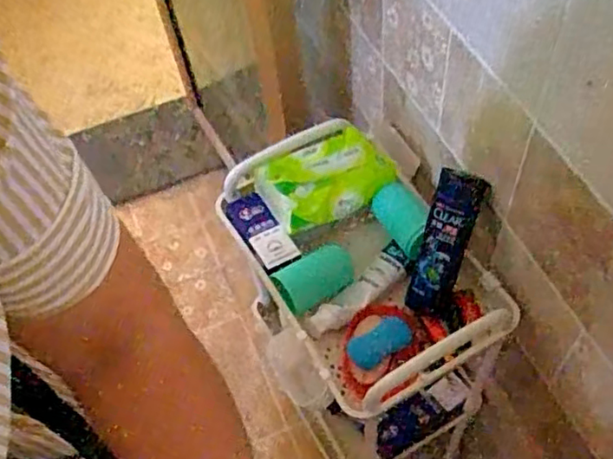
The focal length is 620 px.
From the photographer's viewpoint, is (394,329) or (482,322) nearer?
(482,322)

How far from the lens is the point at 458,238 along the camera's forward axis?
0.743m

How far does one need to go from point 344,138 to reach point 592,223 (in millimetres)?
375

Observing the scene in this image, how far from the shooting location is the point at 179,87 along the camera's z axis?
2.017 m

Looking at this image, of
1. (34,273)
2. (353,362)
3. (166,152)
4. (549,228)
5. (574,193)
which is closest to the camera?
(34,273)

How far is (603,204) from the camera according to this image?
53.1cm

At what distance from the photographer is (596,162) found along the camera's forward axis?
0.530 meters

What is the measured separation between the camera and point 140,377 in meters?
0.403

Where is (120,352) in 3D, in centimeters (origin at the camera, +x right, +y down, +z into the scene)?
(-11.7, 7.9, 40.1)

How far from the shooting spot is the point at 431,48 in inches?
29.57

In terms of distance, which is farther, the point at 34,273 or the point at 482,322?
the point at 482,322

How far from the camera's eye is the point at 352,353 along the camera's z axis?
29.70 inches

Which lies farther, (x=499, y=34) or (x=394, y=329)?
(x=394, y=329)

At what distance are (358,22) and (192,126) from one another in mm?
1082

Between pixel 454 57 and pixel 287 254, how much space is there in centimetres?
30.8

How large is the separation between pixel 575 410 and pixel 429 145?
39.2cm

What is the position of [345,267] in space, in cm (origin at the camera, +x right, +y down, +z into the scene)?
(5.1, 4.9, 78.9)

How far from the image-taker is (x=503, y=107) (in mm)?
646

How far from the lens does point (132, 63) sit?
6.646ft

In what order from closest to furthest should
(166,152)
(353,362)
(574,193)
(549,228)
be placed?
1. (574,193)
2. (549,228)
3. (353,362)
4. (166,152)

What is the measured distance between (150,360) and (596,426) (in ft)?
1.628

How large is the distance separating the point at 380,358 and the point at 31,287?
0.510 meters

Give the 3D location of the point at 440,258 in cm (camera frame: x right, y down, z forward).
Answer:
(16.5, 3.7, 75.8)
